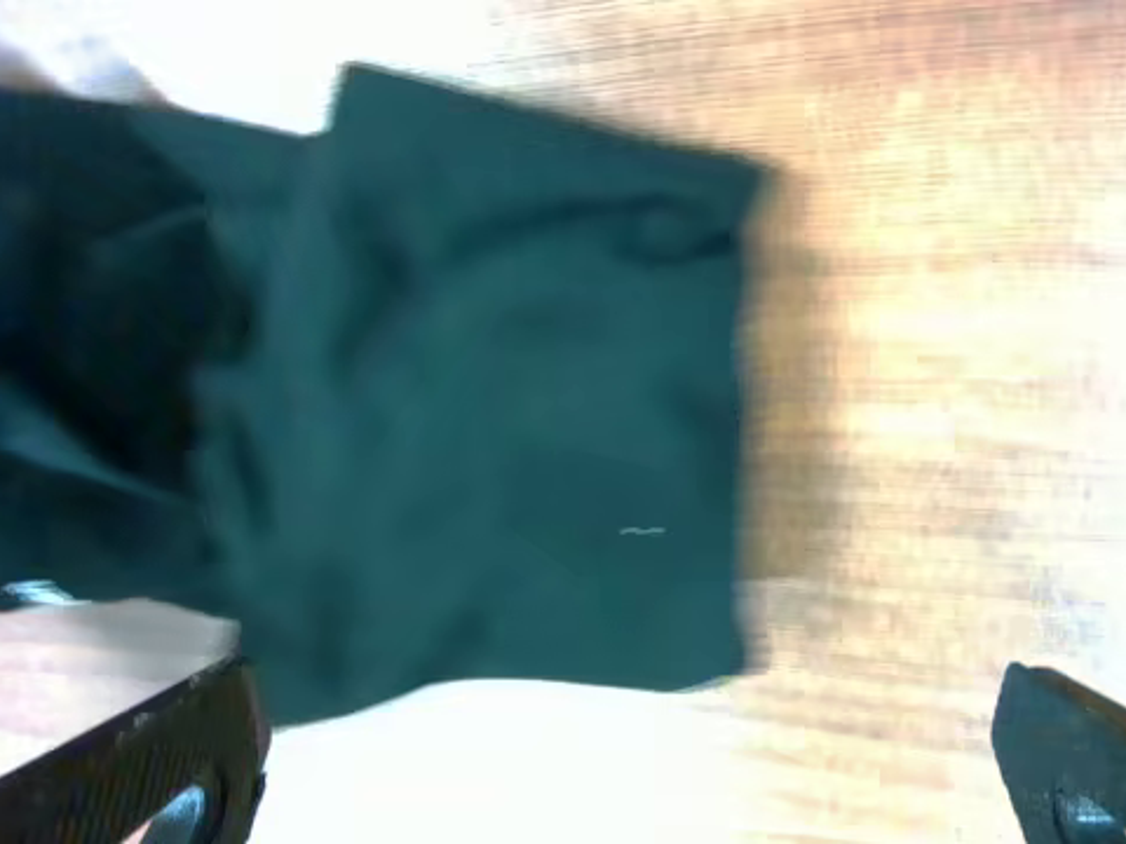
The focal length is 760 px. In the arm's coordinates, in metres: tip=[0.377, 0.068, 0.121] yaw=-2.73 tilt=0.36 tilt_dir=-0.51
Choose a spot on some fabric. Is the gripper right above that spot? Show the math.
Fabric: at (322, 395)
Where the gripper would land: (748, 476)
Error right in the picture ≈ -0.138 m
Error up in the picture ≈ 0.020 m
Picture right, in the arm's axes = (cos(yaw), sin(yaw)) = (cos(-2.73), sin(-2.73)) = (-0.916, -0.400)
Picture up, in the arm's axes = (-sin(yaw), cos(yaw)) = (0.400, -0.916)
Move = error right * picture right + error up * picture up = -0.138 * (-0.916, -0.400) + 0.020 * (0.400, -0.916) = (0.134, 0.037) m
Target = tip + move = (0.377, 0.068) + (0.134, 0.037) = (0.511, 0.105) m
Distance to move = sqrt(0.134^2 + 0.037^2) = 0.139 m
Lined up (within 0.02 m)? 0.139 >= 0.02, so no
